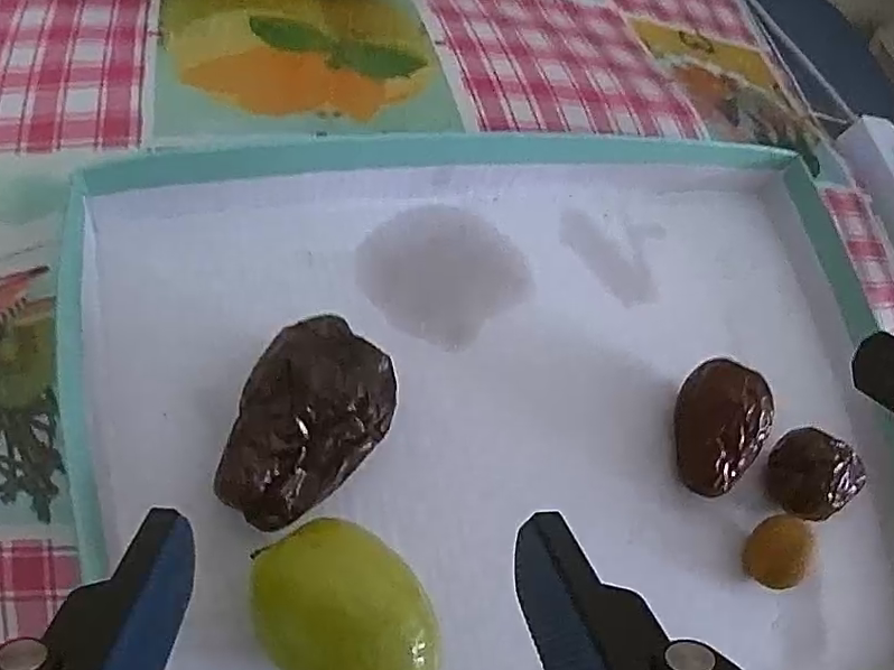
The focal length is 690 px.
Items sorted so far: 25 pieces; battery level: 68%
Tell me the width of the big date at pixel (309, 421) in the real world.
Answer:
3.6 cm
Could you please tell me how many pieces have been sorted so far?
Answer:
25 pieces.
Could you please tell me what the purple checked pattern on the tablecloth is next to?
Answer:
The checks are actually red and white, beside fruit pictures.
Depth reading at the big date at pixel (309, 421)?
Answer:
16.5 cm
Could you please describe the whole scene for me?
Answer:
A shallow, white-lined container sits on a patterned tablecloth, holding several wrinkled brown fruits, a smooth green one and a little round orange-brown item. The dark jaws of a gripper reach in from the bottom of the view.
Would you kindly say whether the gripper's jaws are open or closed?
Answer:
They are open.
